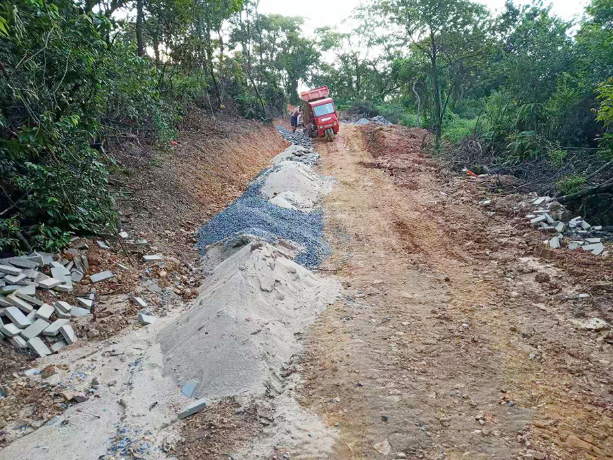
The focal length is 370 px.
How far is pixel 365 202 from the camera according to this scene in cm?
964

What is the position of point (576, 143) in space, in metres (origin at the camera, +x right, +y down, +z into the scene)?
(7.78, -2.49, 10.57)

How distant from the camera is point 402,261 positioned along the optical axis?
645 cm

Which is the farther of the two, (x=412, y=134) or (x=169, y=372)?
(x=412, y=134)

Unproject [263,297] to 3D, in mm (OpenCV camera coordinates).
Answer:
(-568, 900, 4871)

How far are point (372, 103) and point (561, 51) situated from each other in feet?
67.3

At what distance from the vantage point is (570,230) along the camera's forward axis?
684cm

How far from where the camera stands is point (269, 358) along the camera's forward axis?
4.02 metres

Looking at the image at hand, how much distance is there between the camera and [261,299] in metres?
4.81

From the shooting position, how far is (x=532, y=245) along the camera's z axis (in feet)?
21.2

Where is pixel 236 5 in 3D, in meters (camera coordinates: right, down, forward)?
(-2.36, -7.54, 12.34)

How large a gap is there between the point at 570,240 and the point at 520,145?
569 centimetres

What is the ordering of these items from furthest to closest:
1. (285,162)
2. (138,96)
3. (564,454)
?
1. (285,162)
2. (138,96)
3. (564,454)

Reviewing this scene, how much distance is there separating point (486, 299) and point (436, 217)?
3467mm

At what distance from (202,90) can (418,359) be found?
13.9 m

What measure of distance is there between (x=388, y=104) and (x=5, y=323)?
1261 inches

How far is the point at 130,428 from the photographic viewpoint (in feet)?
10.8

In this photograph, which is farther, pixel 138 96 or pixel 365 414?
pixel 138 96

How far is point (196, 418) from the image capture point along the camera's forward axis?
3.37 meters

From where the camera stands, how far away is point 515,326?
455 cm

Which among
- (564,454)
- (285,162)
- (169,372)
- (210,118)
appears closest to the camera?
(564,454)

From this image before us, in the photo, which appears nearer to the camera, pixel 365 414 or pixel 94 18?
pixel 365 414

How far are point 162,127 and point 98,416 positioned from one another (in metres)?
6.64
